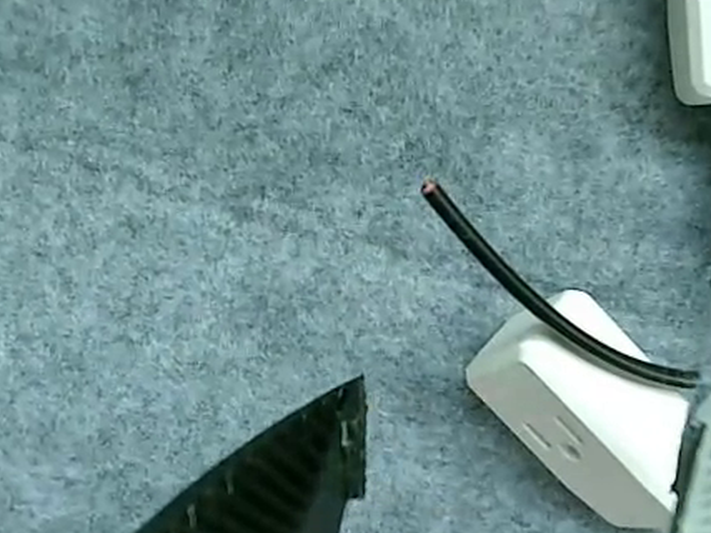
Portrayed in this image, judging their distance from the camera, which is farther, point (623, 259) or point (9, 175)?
point (9, 175)

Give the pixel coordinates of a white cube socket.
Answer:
(578,437)

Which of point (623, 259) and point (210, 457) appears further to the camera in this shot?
point (210, 457)

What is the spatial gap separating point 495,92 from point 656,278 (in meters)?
0.053

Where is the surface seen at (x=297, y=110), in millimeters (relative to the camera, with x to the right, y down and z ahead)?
(-13, -36, 175)

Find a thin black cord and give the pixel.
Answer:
[536,295]

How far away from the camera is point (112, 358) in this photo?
0.188 m

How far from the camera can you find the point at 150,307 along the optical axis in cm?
18.5

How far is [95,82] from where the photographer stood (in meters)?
0.185

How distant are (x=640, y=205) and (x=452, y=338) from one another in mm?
50

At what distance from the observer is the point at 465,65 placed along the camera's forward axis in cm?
16.6

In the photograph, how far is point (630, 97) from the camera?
15.8cm

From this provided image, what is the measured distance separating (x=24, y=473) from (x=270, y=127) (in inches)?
4.22

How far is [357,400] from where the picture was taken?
0.125 metres

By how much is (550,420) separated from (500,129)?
6.4 centimetres

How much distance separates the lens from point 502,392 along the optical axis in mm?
158

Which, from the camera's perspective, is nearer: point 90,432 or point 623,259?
point 623,259

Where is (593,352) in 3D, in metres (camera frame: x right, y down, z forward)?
(0.046, 0.017, 0.142)

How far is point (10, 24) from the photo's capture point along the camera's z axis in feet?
0.620
